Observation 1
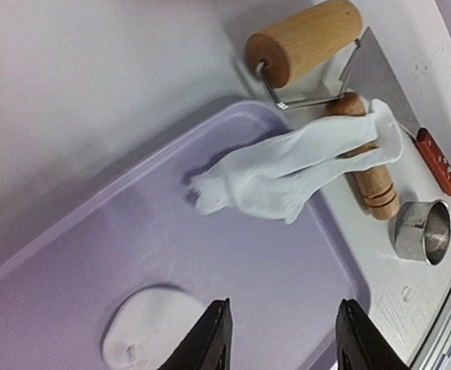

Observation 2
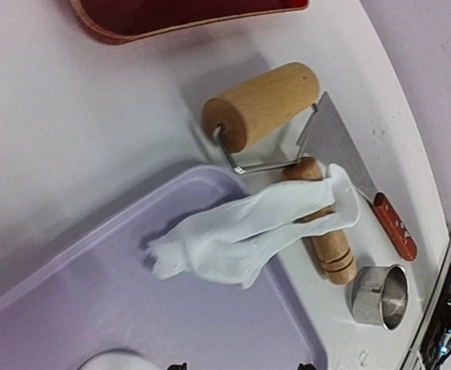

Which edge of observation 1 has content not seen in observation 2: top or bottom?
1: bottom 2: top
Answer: 1
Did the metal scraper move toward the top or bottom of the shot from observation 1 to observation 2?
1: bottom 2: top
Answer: 1
